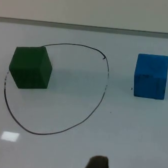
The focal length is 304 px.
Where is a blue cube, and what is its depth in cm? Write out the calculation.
Location: (151, 76)
Opposite edges: (148, 98), (153, 54)
Size in pixels = √((153 - 148)² + (98 - 54)²) = 44 px
True size ≈ 6.8 cm
Distance = focal length · true size / size in pixels = 304 · 6.8 / 44 = 47.0 cm
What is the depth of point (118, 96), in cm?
48.6
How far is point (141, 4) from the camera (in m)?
0.664
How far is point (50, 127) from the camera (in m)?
0.453
